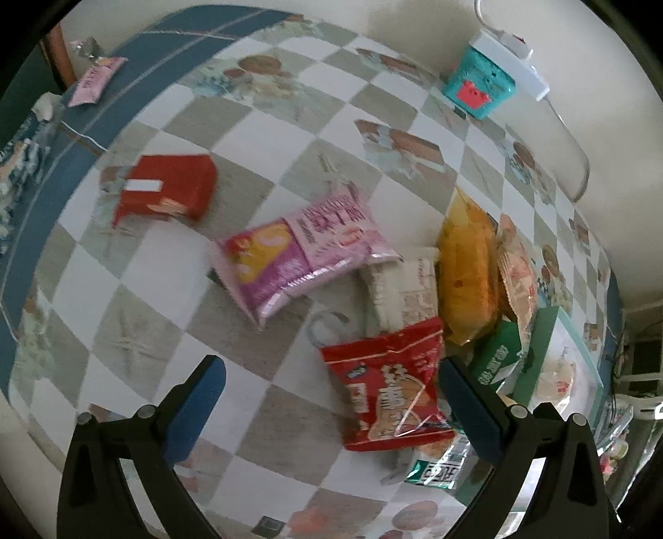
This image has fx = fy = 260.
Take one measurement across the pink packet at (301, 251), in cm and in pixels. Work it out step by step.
Physical size ≈ 9.8 cm
Endpoints: (227, 289), (372, 216)
Apparent size = sqrt((372 - 227)^2 + (289 - 216)^2) = 162 px
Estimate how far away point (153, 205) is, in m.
0.131
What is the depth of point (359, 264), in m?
0.148
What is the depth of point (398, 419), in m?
0.123
